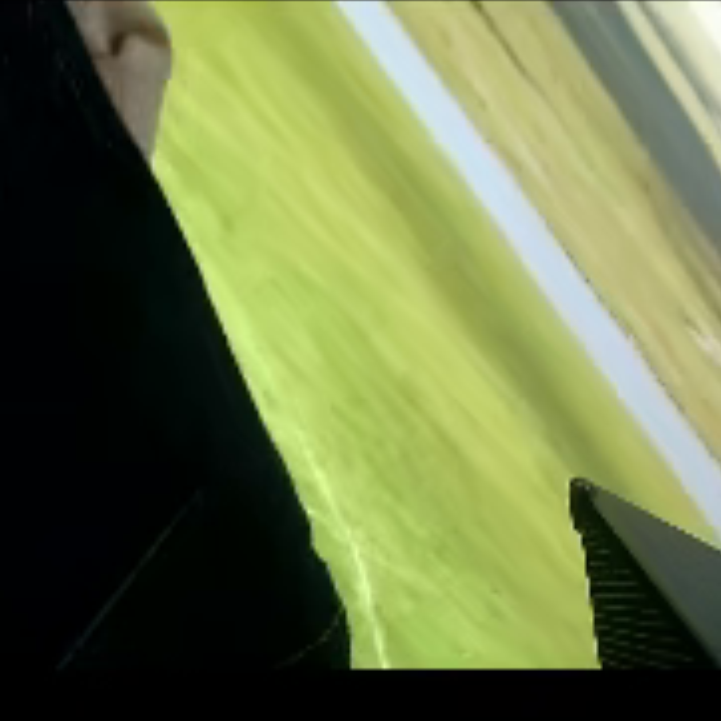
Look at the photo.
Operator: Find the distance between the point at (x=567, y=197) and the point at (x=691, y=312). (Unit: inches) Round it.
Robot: 4in
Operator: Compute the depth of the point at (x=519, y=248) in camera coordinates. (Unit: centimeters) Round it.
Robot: 48cm.
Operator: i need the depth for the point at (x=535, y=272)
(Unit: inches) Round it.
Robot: Maybe 19in.
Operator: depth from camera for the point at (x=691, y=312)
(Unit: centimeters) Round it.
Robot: Somewhere near 54cm.
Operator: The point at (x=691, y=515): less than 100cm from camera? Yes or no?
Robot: yes
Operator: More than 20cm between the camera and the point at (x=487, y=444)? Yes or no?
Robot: yes
